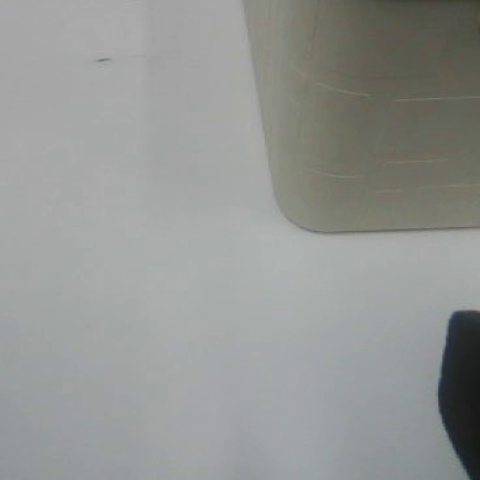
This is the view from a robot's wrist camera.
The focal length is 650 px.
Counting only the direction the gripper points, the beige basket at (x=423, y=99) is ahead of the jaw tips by 21.4 centimetres.
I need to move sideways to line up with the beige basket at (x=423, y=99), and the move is 12.0 centimetres to the right.
